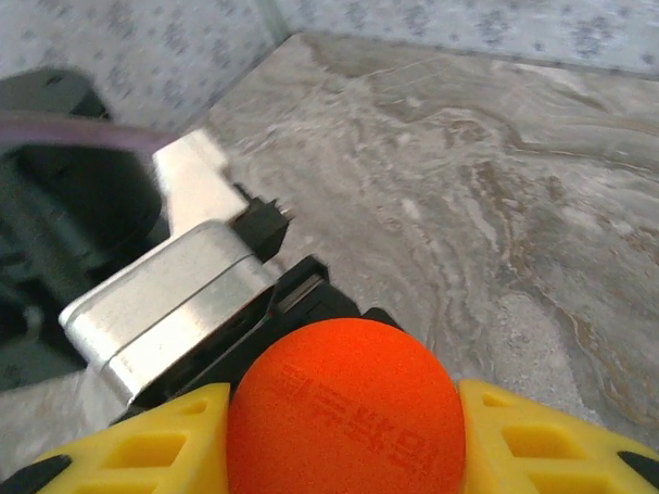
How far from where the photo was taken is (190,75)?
0.735 meters

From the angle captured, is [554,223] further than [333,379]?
Yes

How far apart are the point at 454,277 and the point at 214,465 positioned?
343 mm

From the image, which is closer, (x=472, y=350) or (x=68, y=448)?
(x=68, y=448)

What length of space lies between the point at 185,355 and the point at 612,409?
30.7 centimetres

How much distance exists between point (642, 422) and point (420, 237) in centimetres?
22.4

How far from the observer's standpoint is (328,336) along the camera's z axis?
8.7 centimetres

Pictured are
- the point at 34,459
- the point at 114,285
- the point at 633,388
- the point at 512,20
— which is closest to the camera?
the point at 114,285

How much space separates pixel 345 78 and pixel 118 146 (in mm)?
561

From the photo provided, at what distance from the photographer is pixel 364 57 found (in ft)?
2.128

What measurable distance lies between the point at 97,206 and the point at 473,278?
0.306m

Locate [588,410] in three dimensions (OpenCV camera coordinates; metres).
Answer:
(0.178, 0.113, 0.285)

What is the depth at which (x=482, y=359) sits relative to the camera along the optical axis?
1.079 ft

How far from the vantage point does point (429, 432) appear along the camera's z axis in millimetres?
75

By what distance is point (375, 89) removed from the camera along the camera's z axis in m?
0.588

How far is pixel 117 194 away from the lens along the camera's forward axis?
162 mm

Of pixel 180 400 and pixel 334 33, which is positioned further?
pixel 334 33

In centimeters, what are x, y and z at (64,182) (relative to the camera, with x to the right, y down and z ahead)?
(-9.1, -2.2, 14.7)

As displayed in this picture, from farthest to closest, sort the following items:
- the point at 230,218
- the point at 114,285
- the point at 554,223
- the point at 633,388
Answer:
the point at 554,223
the point at 633,388
the point at 230,218
the point at 114,285

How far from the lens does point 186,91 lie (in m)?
0.741

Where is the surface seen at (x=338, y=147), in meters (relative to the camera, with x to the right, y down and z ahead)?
(0.011, -0.128, 0.542)

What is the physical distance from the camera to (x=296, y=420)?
7.8 cm

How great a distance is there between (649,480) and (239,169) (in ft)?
1.872
